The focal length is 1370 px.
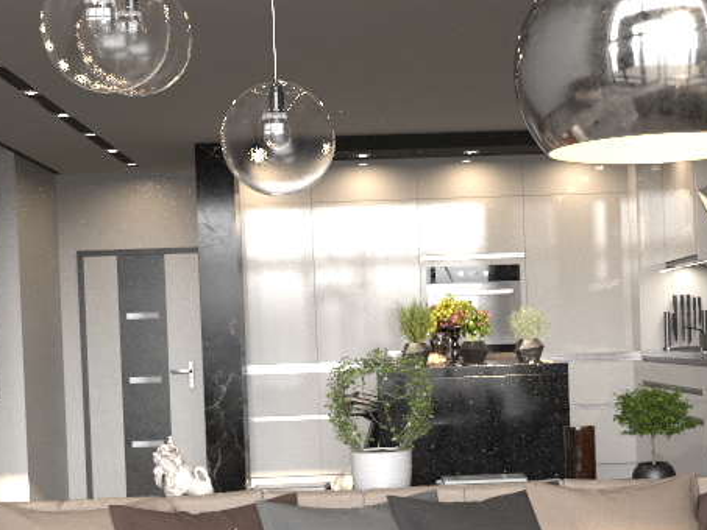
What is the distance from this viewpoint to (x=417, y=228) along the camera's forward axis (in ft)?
31.4

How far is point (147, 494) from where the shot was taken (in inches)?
415

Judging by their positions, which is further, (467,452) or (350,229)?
(350,229)

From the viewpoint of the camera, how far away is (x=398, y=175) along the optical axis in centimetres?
958

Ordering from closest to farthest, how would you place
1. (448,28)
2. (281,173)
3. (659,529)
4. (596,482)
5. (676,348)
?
1. (281,173)
2. (659,529)
3. (596,482)
4. (448,28)
5. (676,348)

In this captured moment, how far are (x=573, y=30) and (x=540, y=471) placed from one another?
5131mm

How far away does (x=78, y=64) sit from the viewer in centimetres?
255

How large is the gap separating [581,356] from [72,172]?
13.5 ft

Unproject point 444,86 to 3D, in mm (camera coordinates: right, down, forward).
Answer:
(494, -959, 7465)

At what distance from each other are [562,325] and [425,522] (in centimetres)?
561

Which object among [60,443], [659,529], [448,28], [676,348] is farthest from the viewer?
[60,443]

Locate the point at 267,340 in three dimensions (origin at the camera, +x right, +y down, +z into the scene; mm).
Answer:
(-593, 532, 9537)

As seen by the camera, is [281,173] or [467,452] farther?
[467,452]

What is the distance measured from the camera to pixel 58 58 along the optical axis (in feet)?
8.44

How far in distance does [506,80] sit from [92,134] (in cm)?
289

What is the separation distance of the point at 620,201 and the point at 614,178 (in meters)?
0.17

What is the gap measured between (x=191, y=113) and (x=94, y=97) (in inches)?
28.9

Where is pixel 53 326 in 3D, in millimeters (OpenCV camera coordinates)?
(-2241, 472, 10375)

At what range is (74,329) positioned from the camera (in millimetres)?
10641

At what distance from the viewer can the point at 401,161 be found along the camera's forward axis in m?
9.59

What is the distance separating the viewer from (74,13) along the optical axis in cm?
252

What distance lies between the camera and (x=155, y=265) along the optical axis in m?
10.6

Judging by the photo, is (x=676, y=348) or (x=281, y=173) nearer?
(x=281, y=173)
